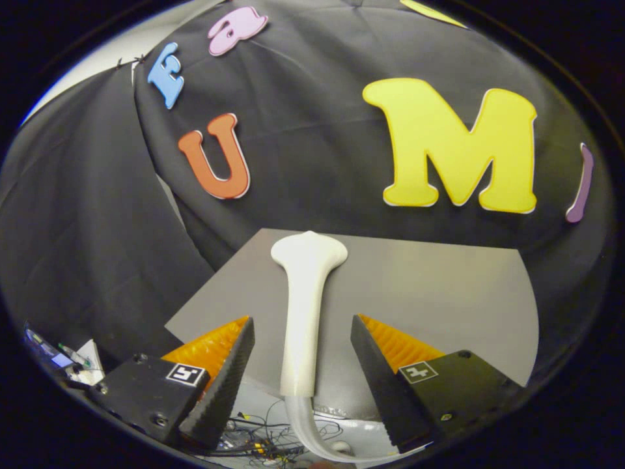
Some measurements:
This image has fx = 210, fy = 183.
Prompt: Need depth of the grey table at (435, 293) from the camera.
Response: About 0.187 metres.

Prompt: Need depth of the surface at (402, 188) from the camera.
Response: About 0.353 metres.

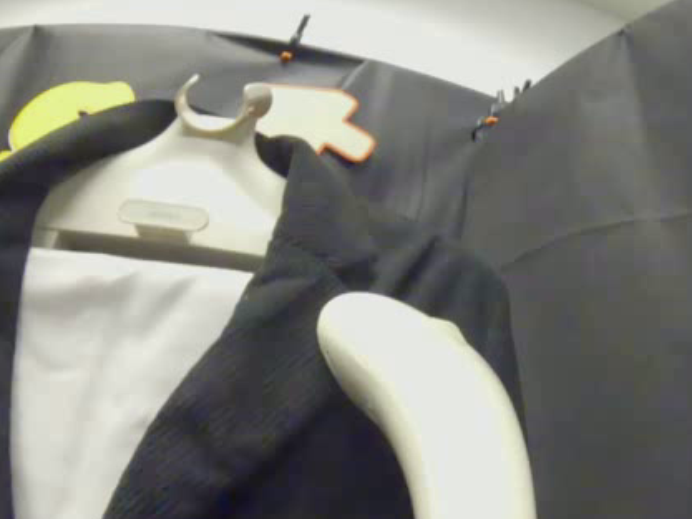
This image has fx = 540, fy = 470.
Prompt: Need depth of the white shirt at (93, 378) from the camera.
Response: About 0.188 metres.

Prompt: Need depth of the black jacket at (258, 513) from the camera.
Response: About 0.167 metres.

